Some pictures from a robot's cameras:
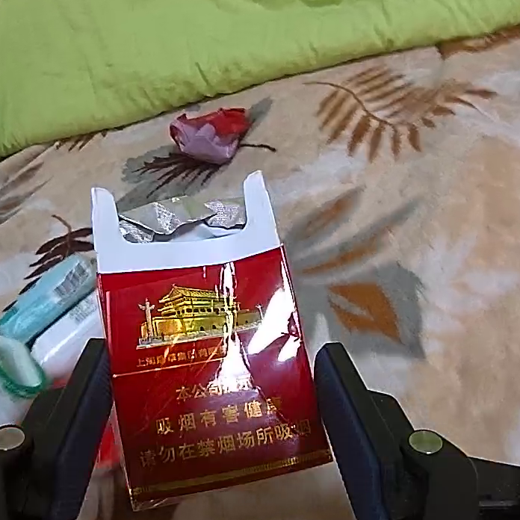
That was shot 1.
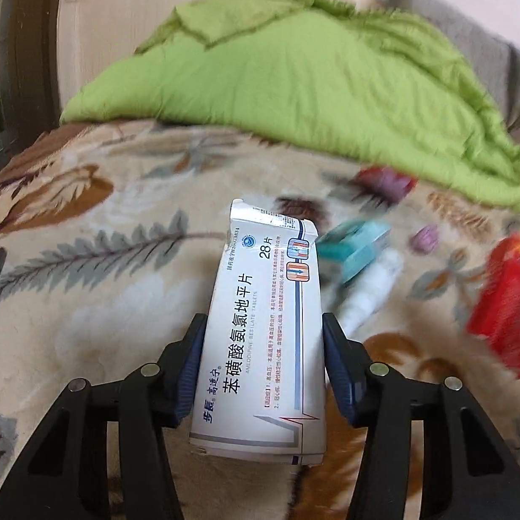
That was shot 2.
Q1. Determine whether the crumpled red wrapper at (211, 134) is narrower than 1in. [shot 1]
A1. Nope

